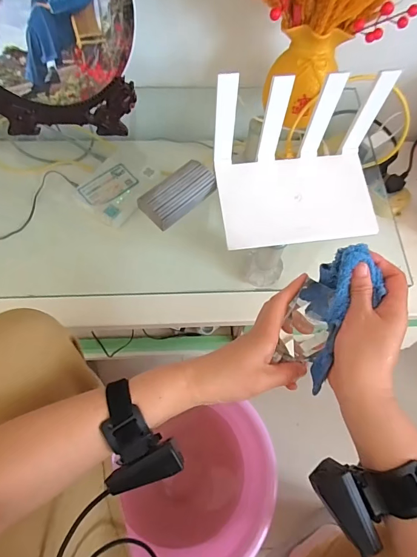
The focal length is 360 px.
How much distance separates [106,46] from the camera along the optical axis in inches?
19.60

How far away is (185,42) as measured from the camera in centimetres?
62.1

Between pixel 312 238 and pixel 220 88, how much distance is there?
23.6 centimetres

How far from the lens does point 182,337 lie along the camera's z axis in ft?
2.502

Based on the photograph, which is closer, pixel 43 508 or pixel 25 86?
pixel 43 508

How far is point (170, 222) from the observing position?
0.517 m

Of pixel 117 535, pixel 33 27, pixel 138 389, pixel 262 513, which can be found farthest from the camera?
pixel 262 513

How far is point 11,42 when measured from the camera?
19.44 inches

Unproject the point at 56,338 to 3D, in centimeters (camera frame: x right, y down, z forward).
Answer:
(-16.4, 6.5, 39.1)

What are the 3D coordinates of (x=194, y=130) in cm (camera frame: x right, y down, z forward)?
(-2.9, -29.7, 73.2)

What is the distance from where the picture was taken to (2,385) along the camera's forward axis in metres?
0.329

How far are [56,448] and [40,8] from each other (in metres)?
0.526

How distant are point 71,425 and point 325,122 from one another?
18.82 inches

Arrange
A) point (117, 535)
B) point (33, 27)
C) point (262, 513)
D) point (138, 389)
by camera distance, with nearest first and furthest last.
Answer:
point (138, 389)
point (117, 535)
point (33, 27)
point (262, 513)

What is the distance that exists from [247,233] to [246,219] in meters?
0.020

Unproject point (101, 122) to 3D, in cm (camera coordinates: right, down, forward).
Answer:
(-16.9, -24.6, 57.4)

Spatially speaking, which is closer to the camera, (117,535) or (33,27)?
(117,535)

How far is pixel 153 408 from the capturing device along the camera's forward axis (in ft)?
1.067

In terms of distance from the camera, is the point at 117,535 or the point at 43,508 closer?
the point at 43,508

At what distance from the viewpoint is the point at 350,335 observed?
1.079ft

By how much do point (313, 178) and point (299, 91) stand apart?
0.135 m

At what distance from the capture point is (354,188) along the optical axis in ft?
1.760

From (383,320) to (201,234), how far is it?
1.306 feet
